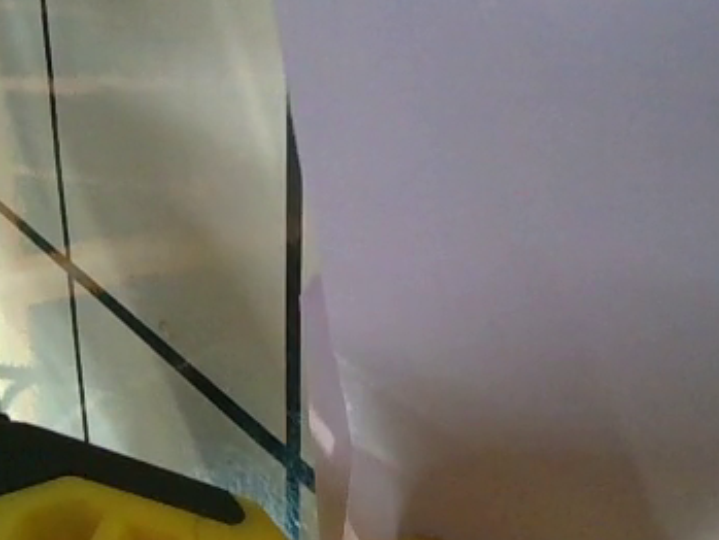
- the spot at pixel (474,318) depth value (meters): 0.079
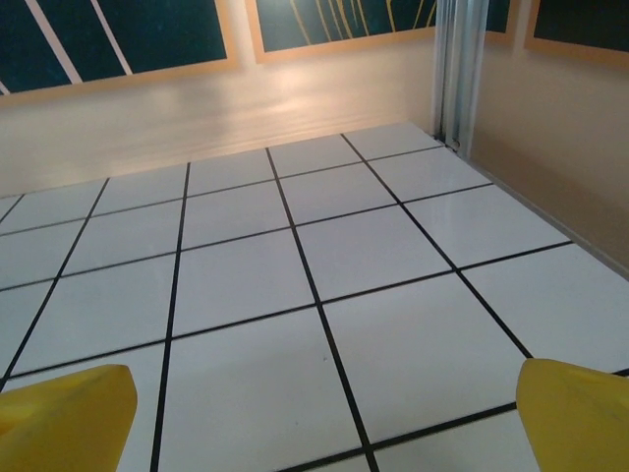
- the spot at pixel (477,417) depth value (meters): 0.188
